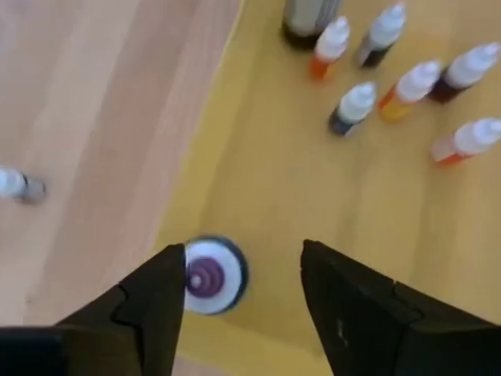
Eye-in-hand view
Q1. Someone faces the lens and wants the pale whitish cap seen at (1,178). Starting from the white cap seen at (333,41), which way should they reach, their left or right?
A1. right

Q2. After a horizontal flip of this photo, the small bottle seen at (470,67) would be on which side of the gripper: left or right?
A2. left

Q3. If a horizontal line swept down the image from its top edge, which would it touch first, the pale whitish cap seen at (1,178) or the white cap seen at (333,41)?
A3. the white cap

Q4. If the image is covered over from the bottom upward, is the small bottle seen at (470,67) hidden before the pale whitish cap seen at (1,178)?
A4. no

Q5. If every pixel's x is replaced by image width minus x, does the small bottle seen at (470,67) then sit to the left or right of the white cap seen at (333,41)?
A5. left

